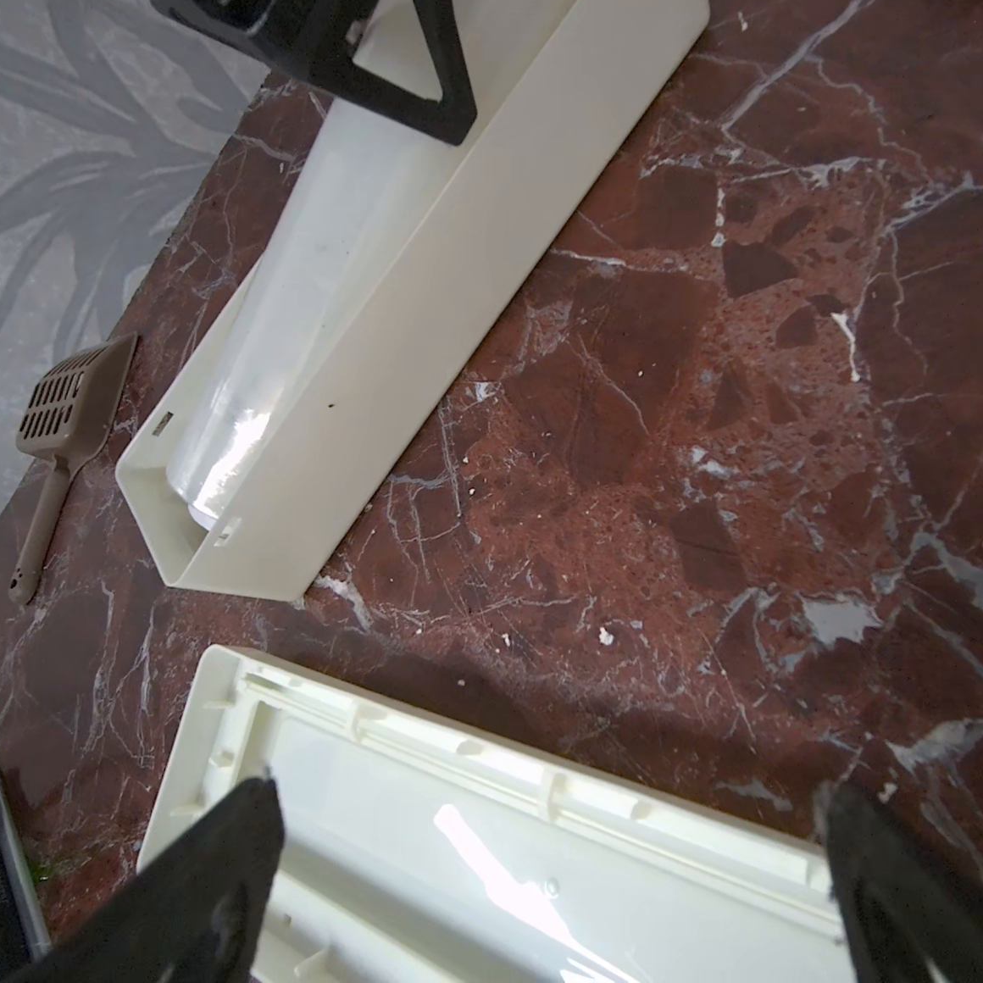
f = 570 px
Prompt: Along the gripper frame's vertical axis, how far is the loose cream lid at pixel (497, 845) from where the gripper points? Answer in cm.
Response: 11.5 centimetres down

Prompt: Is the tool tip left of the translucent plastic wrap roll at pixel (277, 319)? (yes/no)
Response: no

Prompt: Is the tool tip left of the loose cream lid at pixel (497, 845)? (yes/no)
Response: no

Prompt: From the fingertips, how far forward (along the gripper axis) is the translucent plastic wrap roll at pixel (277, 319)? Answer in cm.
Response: 17.9 centimetres

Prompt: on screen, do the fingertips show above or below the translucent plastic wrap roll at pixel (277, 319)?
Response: below

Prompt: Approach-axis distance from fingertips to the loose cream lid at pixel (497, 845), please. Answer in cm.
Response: 6.7 centimetres

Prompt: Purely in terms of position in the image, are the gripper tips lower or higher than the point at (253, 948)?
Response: higher

